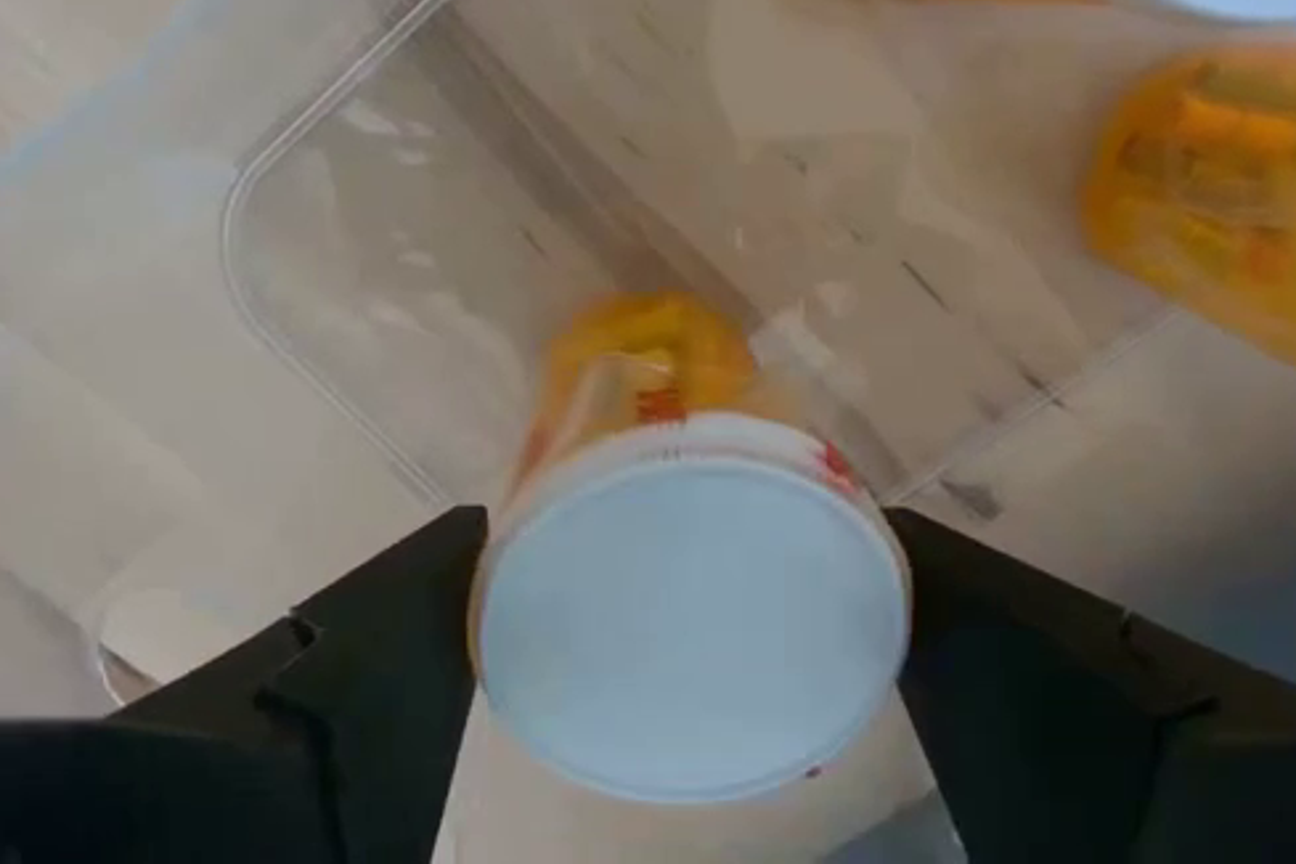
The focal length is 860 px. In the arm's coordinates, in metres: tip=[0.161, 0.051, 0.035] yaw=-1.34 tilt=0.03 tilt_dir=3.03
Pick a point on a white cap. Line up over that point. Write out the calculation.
White cap: pixel (690, 605)
Spot straight below the gripper: (693, 539)
Offset right in the image ~ -0.002 m
Offset up in the image ~ 0.007 m, ignoring height (the point only appears below the landing spot because of the viewpoint)
Image right, in the arm's axes = (cos(yaw), sin(yaw)) = (cos(-1.34), sin(-1.34)) = (0.229, -0.973)
Image up, in the arm's axes = (-sin(yaw), cos(yaw)) = (0.973, 0.229)
Move = offset right * image right + offset up * image up = -0.002 * (0.229, -0.973) + 0.007 * (0.973, 0.229) = (0.006, 0.004) m
New position = tip + move = (0.161, 0.051) + (0.006, 0.004) = (0.167, 0.055) m
Distance to move = sqrt(0.006**2 + 0.004**2) = 0.007 m
Lined up already (within 0.02 m)? 0.007 < 0.02, so yes
